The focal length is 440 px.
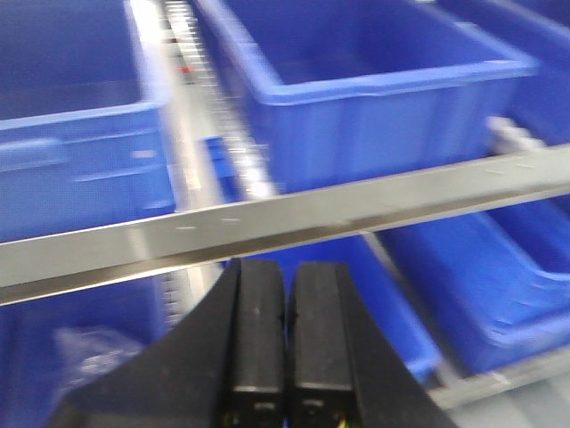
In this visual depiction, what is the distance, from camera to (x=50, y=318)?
3.351 feet

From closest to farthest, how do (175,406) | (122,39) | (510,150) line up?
(175,406) < (510,150) < (122,39)

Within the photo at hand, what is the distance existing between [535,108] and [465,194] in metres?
0.198

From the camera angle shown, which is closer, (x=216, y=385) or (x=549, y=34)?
(x=216, y=385)

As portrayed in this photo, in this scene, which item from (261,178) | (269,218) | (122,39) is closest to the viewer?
(269,218)

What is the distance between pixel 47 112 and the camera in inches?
27.09

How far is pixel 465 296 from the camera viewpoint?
90.1 cm

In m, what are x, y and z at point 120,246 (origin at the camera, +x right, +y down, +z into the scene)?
(-0.183, 0.062, 0.526)

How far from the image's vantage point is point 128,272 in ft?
1.799

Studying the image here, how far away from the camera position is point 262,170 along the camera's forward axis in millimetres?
631

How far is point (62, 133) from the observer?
43.4 centimetres

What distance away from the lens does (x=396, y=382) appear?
7.6cm

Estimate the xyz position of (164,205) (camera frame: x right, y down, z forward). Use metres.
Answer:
(-0.137, 0.014, 0.546)

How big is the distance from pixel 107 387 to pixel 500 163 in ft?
2.292

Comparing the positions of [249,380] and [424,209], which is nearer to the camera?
[249,380]

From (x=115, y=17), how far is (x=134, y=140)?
0.367 metres

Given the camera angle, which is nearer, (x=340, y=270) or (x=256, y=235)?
(x=340, y=270)

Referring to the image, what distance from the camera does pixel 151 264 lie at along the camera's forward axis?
55.1 cm

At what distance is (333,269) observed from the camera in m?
0.115

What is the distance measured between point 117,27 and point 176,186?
355 millimetres

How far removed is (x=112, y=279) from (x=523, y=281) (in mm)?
707

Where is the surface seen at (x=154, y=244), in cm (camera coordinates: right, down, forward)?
(-14.6, 6.1, 53.8)
